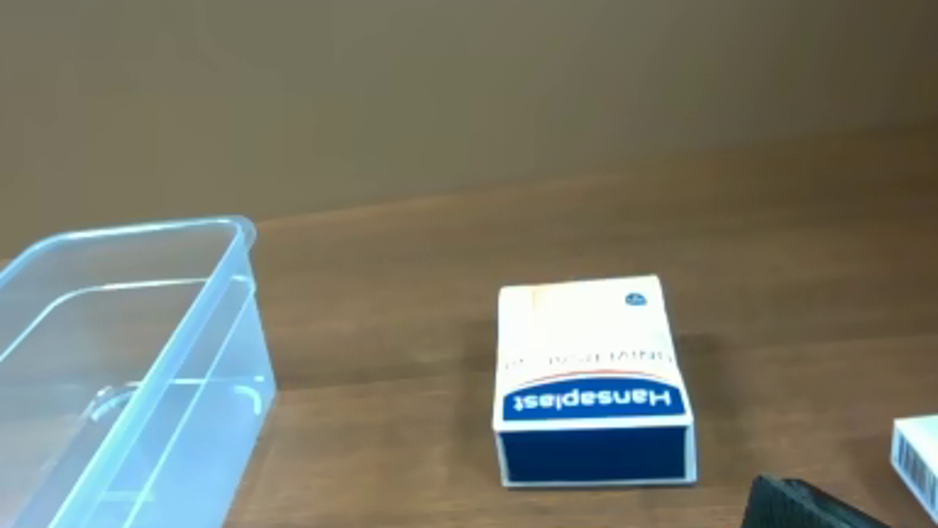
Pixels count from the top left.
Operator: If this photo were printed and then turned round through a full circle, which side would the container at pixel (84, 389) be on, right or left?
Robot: Left
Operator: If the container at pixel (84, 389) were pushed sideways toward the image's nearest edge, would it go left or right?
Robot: Left
